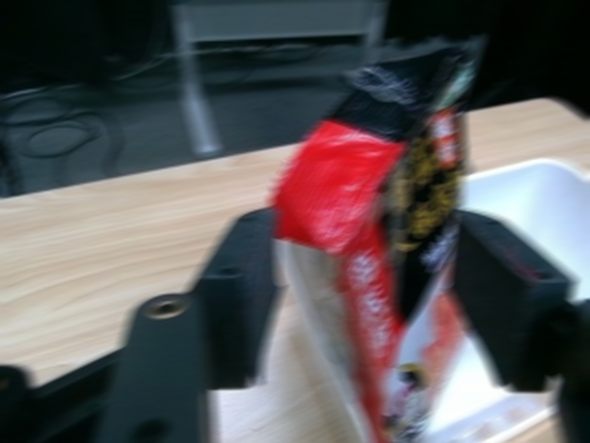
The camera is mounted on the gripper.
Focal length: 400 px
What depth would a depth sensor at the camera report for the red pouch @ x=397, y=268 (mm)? 194 millimeters
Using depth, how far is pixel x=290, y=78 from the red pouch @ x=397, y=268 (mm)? 1761 millimeters
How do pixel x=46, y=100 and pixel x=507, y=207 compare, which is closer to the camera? pixel x=507, y=207
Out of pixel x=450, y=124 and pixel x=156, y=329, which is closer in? pixel x=156, y=329
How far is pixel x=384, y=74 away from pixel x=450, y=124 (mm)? 70 millimeters
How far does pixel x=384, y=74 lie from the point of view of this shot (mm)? 163 millimeters
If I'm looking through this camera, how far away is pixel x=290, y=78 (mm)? 1820 millimeters
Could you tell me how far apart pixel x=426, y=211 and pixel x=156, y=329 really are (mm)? 169 millimeters
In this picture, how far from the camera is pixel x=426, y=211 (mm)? 205 millimeters
